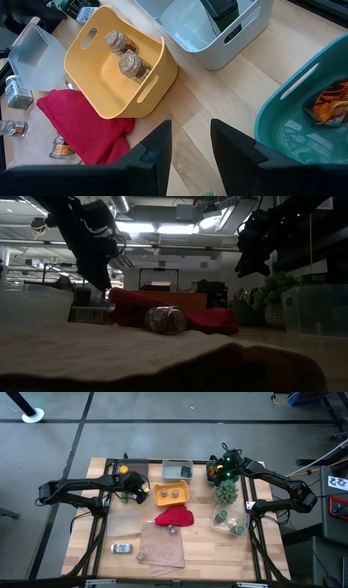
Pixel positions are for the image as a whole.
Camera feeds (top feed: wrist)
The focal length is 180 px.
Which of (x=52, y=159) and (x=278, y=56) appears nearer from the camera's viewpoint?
(x=278, y=56)

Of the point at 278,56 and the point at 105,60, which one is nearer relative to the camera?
the point at 278,56

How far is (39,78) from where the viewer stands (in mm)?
508

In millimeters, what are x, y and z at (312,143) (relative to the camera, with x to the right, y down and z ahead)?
(158, 52, 198)

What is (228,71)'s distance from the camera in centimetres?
26.9

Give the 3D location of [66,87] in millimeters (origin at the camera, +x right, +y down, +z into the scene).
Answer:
(-269, -26, 444)

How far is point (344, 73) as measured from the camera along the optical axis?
0.196m

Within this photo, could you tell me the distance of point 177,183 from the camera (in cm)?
25.8

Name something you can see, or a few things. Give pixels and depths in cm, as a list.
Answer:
- teal bin (282, 122): 21.5 cm

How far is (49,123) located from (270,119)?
1.590ft

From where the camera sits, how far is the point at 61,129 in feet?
1.102

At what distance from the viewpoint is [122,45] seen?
1.070 feet

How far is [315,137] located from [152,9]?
326 mm

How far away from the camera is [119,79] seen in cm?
36.4

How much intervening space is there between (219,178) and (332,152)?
12.9cm

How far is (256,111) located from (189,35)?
175 mm

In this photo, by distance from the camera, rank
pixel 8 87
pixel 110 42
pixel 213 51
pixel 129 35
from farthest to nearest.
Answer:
pixel 8 87 → pixel 129 35 → pixel 110 42 → pixel 213 51

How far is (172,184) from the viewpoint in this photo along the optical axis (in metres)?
0.260
